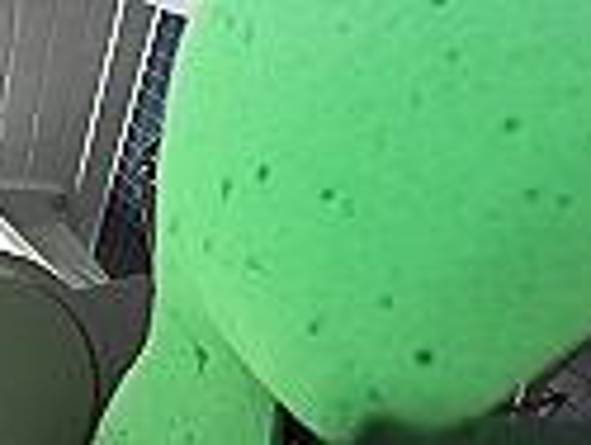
Q: Can you tell me whether the spot at pixel (x=96, y=305) or the spot at pixel (x=59, y=111) is closer to the camera? Use a full sentence.
A: From the camera's viewpoint, the closer of the spot at pixel (x=96, y=305) and the spot at pixel (x=59, y=111) is the spot at pixel (x=96, y=305).
Q: What is the distance between the camera and the spot at pixel (x=54, y=381), in inches? Use a full sentence.
A: The distance from the camera to the spot at pixel (x=54, y=381) is 7.0 inches.
Q: Say the depth of the spot at pixel (x=111, y=258). Answer in inches. Use a full sentence.
A: Relative to the camera, the spot at pixel (x=111, y=258) sits at a depth of 48.4 inches.
